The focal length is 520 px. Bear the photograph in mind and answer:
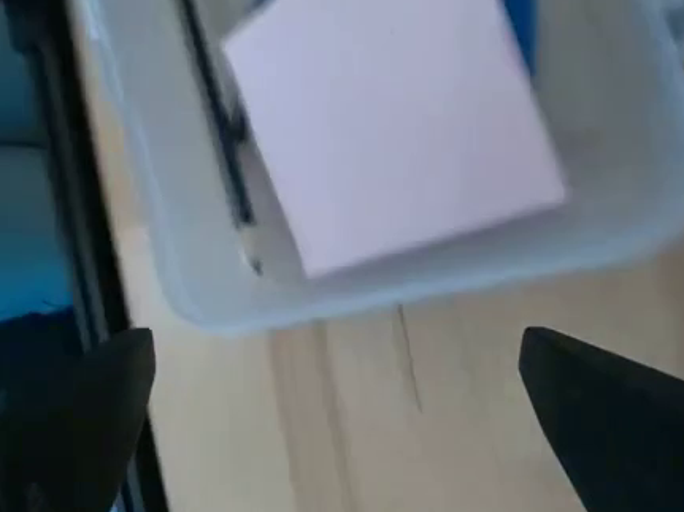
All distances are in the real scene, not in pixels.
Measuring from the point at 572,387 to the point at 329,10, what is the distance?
0.361 ft

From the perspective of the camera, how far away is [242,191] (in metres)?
0.17

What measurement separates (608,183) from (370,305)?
7.2 cm

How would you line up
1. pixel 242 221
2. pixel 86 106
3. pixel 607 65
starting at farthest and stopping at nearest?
pixel 86 106 → pixel 242 221 → pixel 607 65

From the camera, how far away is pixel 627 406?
0.275ft

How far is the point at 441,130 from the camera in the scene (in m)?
0.13

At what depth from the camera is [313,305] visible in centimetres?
16.7

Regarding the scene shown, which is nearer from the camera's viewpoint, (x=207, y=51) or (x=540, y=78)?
(x=540, y=78)

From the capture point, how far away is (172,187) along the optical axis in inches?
7.23

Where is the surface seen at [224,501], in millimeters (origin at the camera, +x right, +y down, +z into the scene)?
(-48, 101, 206)

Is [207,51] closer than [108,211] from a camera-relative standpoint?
Yes

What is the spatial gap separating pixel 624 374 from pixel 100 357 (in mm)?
85

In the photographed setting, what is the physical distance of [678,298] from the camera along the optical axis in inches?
5.08

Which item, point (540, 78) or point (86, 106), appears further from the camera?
point (86, 106)

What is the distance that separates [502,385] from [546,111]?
7.5 centimetres

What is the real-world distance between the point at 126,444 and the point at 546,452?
4.50 inches

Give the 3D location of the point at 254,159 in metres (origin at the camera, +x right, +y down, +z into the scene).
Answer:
(-0.030, -0.033, 0.173)

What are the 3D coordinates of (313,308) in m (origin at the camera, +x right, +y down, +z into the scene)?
(-0.010, 0.017, 0.168)

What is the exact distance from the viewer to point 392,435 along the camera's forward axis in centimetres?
16.8

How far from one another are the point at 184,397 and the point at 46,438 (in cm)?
15.1

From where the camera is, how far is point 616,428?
86mm

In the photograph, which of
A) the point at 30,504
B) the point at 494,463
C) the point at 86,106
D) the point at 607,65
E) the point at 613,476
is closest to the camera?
the point at 30,504

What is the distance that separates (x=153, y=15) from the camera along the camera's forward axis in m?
0.17
